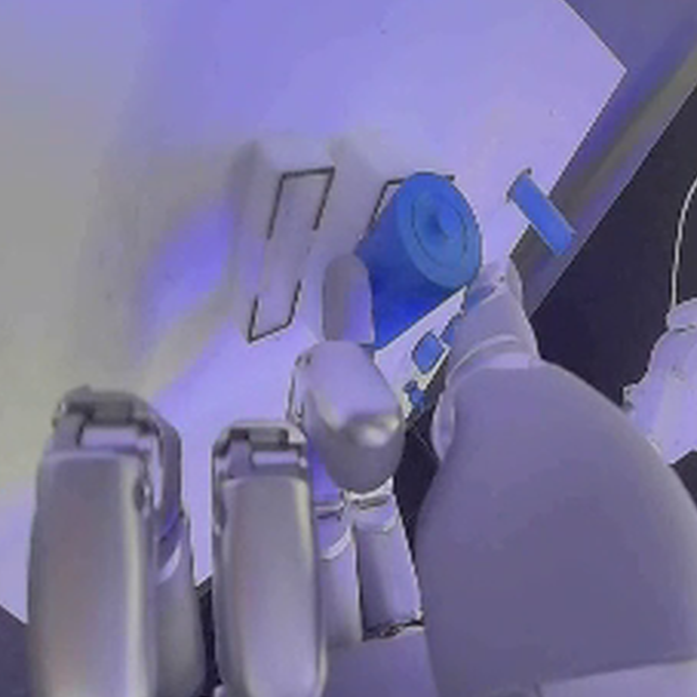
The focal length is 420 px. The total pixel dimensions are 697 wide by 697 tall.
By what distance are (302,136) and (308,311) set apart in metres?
0.06

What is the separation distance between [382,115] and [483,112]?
0.06m

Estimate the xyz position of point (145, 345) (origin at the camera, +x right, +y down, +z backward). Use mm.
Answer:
(-64, -2, -125)

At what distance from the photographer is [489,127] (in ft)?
0.57

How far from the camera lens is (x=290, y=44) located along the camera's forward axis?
0.306 feet

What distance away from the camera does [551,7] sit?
140mm

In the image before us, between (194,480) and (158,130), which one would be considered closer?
(158,130)

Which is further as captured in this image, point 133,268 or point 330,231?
point 330,231

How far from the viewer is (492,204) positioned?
0.23m

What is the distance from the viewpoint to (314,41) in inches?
3.80

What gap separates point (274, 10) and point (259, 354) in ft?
0.37

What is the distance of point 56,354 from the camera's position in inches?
3.98

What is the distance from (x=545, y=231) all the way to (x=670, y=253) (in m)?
0.56

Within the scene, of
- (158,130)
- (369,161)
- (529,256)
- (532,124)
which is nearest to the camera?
(158,130)

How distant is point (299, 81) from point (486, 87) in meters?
0.09

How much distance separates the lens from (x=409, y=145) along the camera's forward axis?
14.9cm

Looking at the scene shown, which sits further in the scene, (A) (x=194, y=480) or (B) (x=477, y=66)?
(A) (x=194, y=480)

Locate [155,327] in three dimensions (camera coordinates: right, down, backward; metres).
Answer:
(-0.060, -0.006, -0.124)

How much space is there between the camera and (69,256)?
0.290 ft

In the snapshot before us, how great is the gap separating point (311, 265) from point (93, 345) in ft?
0.23

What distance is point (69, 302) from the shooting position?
3.76 inches

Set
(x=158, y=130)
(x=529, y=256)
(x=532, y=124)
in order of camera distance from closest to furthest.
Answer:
(x=158, y=130)
(x=532, y=124)
(x=529, y=256)

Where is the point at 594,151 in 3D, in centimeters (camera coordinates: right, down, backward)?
(21.7, -14.9, -31.9)
